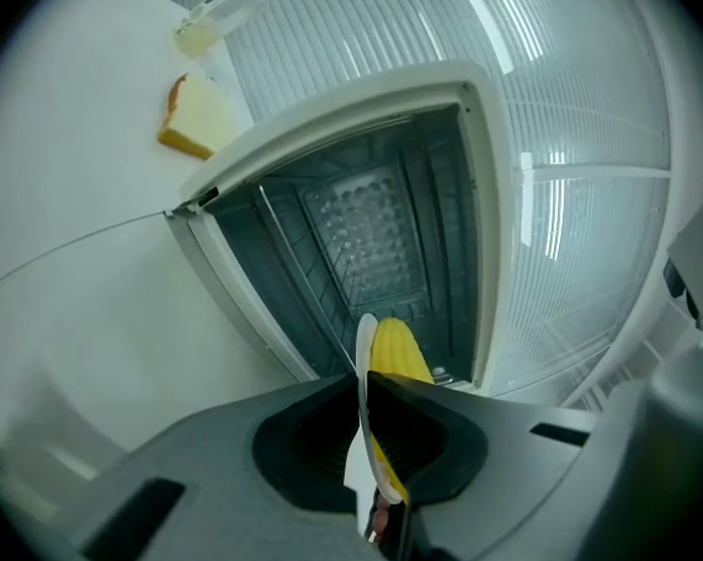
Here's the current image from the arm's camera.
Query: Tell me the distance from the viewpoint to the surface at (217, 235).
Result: 15 centimeters
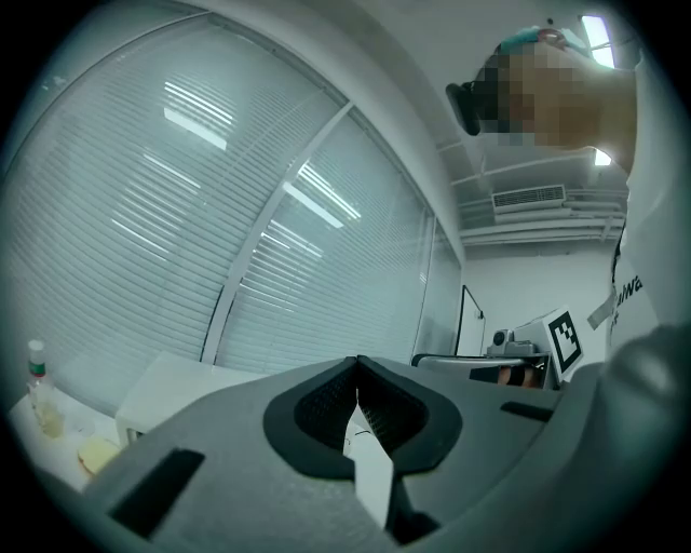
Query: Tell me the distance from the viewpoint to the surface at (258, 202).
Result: 43 centimeters
